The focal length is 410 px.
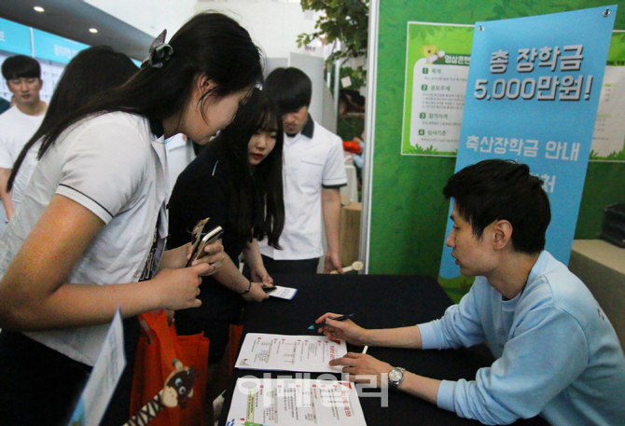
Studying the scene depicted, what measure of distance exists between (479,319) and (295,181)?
47.9 inches

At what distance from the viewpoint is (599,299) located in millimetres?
1890

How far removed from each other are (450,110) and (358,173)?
237cm

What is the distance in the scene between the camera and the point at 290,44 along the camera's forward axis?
449 centimetres

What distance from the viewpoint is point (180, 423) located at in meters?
0.92

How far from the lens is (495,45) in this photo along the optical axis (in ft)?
5.86

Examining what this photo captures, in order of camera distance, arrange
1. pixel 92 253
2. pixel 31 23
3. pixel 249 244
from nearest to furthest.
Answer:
1. pixel 92 253
2. pixel 249 244
3. pixel 31 23

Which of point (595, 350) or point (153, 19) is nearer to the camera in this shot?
point (595, 350)

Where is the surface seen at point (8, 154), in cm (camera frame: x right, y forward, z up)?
(-182, 245, 35)

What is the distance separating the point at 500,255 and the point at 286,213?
4.19 feet

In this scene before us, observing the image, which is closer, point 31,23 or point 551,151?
point 551,151

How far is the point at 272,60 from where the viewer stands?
452 cm

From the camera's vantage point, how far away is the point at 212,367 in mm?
1389

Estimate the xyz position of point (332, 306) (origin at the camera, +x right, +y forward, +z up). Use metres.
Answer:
(0.06, 1.33, -0.30)

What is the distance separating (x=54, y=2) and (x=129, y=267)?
369 cm

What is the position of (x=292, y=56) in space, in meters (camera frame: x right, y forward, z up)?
(-0.20, 4.03, 1.54)

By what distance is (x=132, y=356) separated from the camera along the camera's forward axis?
92 cm

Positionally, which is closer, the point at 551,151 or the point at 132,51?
the point at 551,151

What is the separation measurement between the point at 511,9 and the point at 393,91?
0.68 meters

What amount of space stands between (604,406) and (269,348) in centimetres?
77

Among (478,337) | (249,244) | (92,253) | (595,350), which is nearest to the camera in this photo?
(92,253)

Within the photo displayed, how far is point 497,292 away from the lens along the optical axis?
3.43ft

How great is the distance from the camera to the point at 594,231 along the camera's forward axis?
7.23 ft
